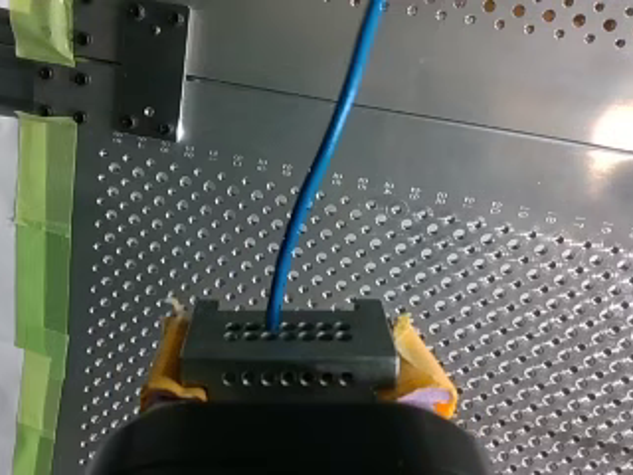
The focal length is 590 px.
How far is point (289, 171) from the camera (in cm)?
46.5
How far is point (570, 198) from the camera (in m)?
0.44
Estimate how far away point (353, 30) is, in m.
0.43
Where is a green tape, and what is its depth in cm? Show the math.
Location: (52, 40)
Endpoints: (14, 33), (70, 33)
Span in pixels = 70 - 14 = 56 px
Actual span ≈ 4.5 cm
Distance from the camera = focal length × actual span / span in pixels = 590 × 4.5 / 56 = 47.4 cm
